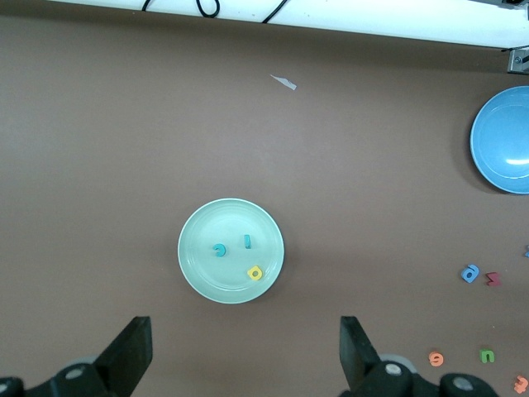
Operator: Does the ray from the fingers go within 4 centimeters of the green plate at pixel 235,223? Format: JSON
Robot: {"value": false}
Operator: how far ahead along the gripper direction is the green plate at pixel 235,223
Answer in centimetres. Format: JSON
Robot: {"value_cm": 44.6}
